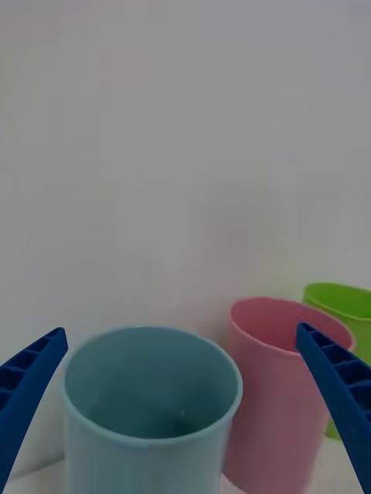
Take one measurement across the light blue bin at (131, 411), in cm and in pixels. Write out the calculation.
Real size ≈ 13.2 cm
Opposite edges: (66, 410), (236, 410)
Size in pixels = 236 − 66 = 170 px
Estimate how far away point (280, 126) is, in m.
0.484
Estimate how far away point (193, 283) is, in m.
0.468
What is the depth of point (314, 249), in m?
0.615
